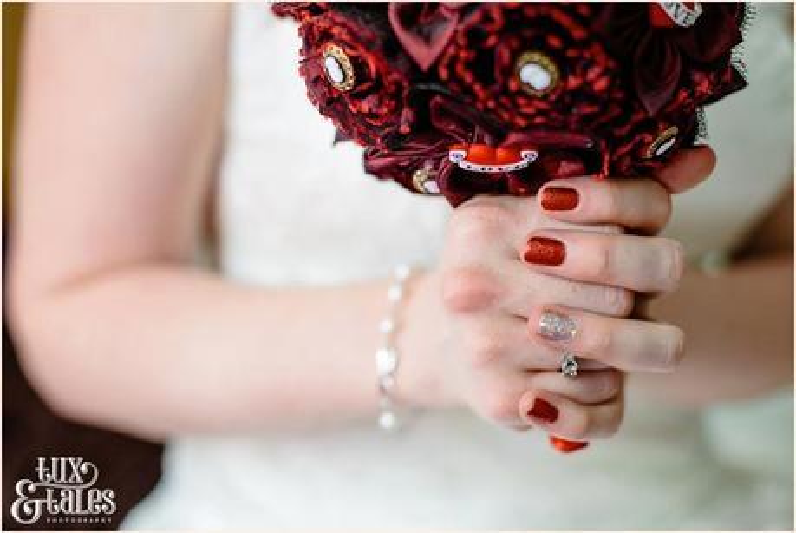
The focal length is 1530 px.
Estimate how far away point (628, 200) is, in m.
0.456
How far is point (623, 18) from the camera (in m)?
0.403
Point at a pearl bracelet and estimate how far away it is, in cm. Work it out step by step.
Pixel: (391, 351)
Edges: (384, 429), (399, 264)
Span in the image = √((399 − 384)² + (429 − 264)²) = 166 px
Actual span ≈ 6.2 cm
Depth = focal length × actual span ÷ span in the image = 1530 × 6.2 ÷ 166 = 57.1 cm
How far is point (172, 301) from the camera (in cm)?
61.2
